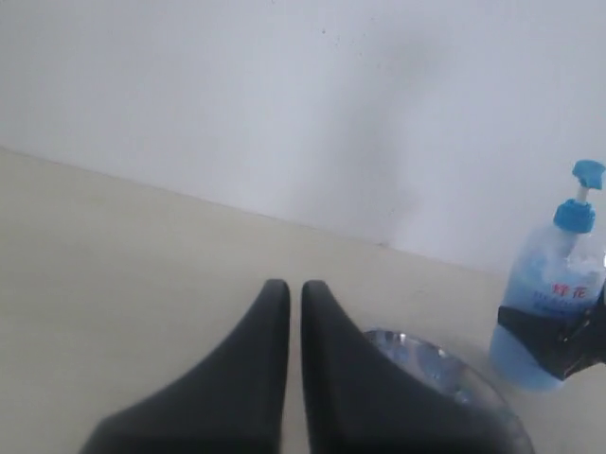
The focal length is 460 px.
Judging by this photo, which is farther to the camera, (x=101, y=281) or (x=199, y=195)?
(x=199, y=195)

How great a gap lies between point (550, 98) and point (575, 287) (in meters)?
0.35

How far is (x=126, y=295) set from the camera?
1.492 ft

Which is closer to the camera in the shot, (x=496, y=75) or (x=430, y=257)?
(x=496, y=75)

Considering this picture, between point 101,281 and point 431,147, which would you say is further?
point 431,147

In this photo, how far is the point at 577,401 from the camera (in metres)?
0.55

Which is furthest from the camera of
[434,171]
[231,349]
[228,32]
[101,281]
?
[434,171]

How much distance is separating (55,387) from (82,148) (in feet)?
1.30

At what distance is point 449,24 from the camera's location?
622 millimetres

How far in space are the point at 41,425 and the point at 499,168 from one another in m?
0.68

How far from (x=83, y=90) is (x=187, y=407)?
2.067 feet

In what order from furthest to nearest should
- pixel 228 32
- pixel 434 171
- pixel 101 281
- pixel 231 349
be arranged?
pixel 434 171
pixel 228 32
pixel 101 281
pixel 231 349

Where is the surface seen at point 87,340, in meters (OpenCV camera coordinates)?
(-0.175, 0.111, 0.386)

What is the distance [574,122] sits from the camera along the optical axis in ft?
2.35

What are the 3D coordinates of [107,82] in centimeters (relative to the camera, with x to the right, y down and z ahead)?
(-25.1, -16.0, 60.9)

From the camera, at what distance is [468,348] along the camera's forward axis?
574 millimetres

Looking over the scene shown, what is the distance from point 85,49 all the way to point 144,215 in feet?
0.71

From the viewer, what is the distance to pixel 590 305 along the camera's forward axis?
462 mm

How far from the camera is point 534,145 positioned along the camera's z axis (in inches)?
28.64

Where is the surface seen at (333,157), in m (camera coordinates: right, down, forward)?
(0.049, -0.073, 0.699)

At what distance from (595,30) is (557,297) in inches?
15.77

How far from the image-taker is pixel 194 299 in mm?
483

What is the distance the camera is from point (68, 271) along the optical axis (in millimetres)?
460
